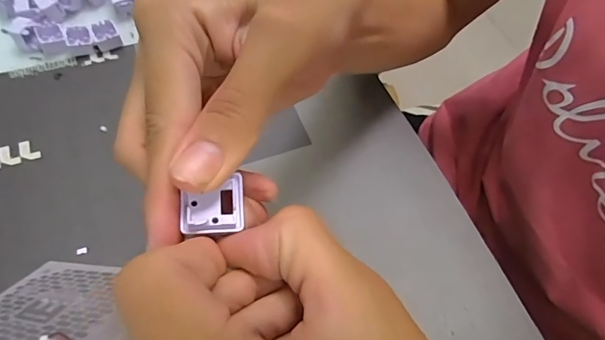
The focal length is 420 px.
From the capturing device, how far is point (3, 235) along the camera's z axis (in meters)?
0.286

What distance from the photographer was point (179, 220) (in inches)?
5.14

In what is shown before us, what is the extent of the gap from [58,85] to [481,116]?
41.0cm

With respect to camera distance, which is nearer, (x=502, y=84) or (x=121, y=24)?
(x=121, y=24)

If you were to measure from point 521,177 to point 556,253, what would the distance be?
2.50 inches

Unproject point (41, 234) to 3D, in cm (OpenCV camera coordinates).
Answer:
(-17.7, 4.4, 28.7)

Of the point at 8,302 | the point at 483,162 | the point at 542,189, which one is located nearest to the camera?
the point at 8,302

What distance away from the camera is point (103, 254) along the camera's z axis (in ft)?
0.923

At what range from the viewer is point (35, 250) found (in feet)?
0.922

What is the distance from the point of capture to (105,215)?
29.6 cm

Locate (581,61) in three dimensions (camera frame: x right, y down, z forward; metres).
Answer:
(0.179, -0.070, 0.273)

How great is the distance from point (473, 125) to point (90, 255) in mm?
390

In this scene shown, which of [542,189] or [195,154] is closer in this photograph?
[195,154]

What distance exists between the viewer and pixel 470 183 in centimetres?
45.1

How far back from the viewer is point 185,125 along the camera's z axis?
0.136 m

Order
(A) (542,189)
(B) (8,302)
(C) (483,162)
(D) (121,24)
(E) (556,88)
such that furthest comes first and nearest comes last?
(C) (483,162) > (D) (121,24) > (A) (542,189) > (E) (556,88) > (B) (8,302)

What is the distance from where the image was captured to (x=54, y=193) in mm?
301

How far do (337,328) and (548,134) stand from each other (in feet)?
0.897

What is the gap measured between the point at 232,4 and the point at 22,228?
240 millimetres

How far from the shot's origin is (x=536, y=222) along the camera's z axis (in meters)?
0.342

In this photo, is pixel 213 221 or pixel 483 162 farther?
pixel 483 162

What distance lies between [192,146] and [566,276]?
1.045 ft

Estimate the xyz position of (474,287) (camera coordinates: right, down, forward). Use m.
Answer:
(0.119, 0.081, 0.294)
